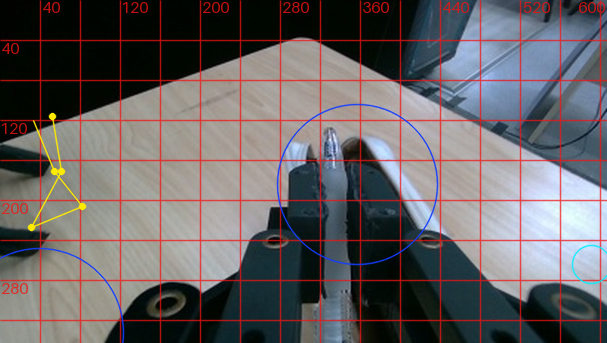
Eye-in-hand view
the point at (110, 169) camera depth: 33 cm.
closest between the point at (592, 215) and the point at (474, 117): The point at (592, 215).
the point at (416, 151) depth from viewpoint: 38 cm.
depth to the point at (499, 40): 218 cm.
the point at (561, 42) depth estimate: 223 cm.
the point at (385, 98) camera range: 45 cm.
